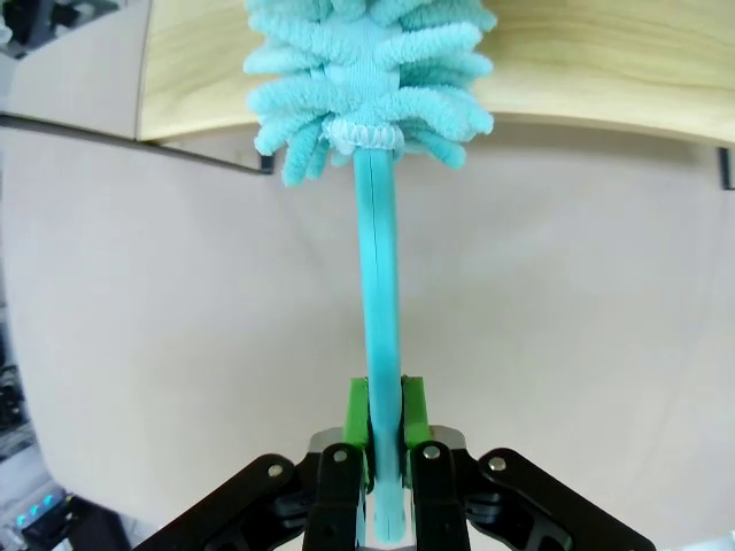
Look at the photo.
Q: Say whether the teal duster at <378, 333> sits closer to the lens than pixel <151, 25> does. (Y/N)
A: Y
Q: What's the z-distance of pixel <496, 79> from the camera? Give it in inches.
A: The estimated depth of pixel <496, 79> from the camera is 5.4 inches.
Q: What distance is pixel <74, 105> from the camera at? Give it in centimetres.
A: Seen from the camera, pixel <74, 105> lies at a depth of 33.7 centimetres.
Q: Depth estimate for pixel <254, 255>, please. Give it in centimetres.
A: Relative to the camera, pixel <254, 255> sits at a depth of 33.1 centimetres.
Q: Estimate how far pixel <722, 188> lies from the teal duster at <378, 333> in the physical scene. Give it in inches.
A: The estimated distance from pixel <722, 188> to the teal duster at <378, 333> is 13.8 inches.
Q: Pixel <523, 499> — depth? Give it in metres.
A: The distance between the lens and pixel <523, 499> is 0.087 metres.
